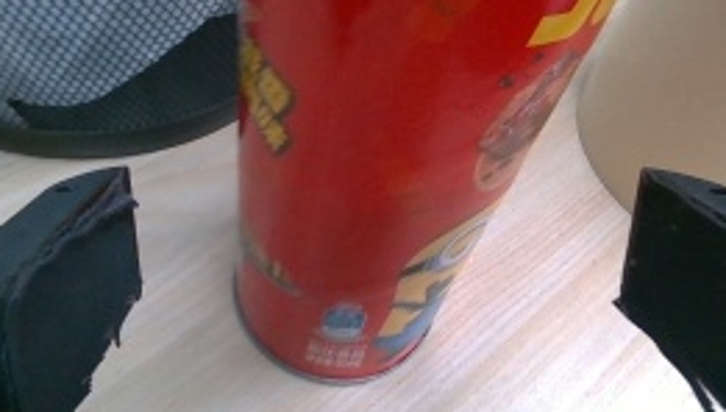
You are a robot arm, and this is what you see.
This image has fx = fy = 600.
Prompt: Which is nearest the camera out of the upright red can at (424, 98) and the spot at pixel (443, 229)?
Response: upright red can at (424, 98)

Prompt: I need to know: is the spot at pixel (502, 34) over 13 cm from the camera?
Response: No

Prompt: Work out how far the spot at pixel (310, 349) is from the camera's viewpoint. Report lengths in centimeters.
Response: 17.2

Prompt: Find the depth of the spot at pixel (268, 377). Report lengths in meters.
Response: 0.189

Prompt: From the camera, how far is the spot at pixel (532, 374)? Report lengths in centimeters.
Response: 20.5

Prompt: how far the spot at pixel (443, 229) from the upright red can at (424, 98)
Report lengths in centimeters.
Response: 4.1

